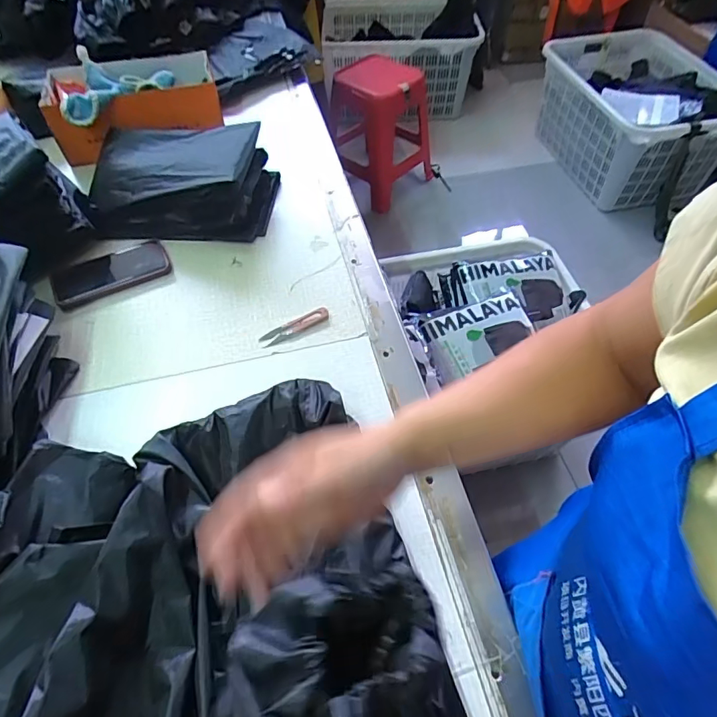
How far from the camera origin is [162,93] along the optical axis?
853 millimetres

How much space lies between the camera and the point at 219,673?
440 millimetres

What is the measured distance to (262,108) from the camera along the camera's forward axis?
117.3 cm

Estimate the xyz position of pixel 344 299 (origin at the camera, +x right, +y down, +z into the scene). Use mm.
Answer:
(-20, -86, 719)

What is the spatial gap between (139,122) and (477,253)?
99.4 cm

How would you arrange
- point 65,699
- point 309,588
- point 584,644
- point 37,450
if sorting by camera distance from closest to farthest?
point 309,588, point 584,644, point 65,699, point 37,450

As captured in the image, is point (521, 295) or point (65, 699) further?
point (521, 295)

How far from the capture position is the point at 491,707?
0.427 m

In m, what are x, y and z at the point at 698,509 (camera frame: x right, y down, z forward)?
(0.144, 0.064, 0.206)

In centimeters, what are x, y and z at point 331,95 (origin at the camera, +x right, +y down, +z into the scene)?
(-13.6, -132.6, 245.9)

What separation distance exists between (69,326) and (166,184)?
0.853ft

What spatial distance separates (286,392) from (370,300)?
0.769 ft

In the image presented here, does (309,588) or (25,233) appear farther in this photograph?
(25,233)

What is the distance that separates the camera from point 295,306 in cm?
71.4

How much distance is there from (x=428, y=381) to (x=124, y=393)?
612 millimetres

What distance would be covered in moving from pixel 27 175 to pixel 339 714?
748 millimetres

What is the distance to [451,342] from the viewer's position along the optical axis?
1.144 meters

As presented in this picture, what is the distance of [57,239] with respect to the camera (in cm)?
71.9

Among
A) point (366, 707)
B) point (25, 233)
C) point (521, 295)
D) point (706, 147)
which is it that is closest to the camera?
point (366, 707)

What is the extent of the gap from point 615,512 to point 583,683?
15.8 centimetres

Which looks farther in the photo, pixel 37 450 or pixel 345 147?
pixel 345 147

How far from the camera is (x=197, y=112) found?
957 mm

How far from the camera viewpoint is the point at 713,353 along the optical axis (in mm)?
234
